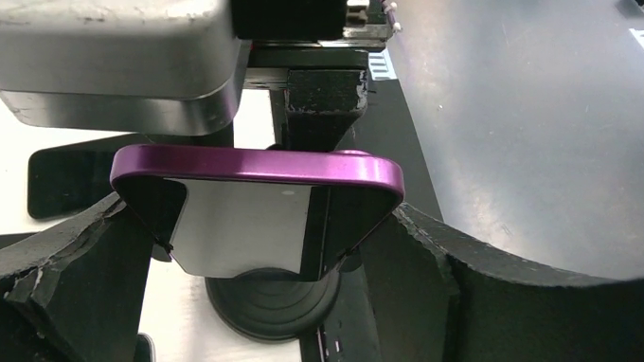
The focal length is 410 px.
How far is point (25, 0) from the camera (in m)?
0.065
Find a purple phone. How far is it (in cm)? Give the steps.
Pixel: (246, 210)
Opposite edges: (130, 209), (385, 217)
Span in pixels = √((385 − 130)² + (217 − 209)²) = 255 px
Actual span ≈ 7.0 cm
Depth = focal length × actual span / span in pixels = 410 × 7.0 / 255 = 11.3 cm
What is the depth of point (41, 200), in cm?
37.1
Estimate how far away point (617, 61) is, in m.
0.508
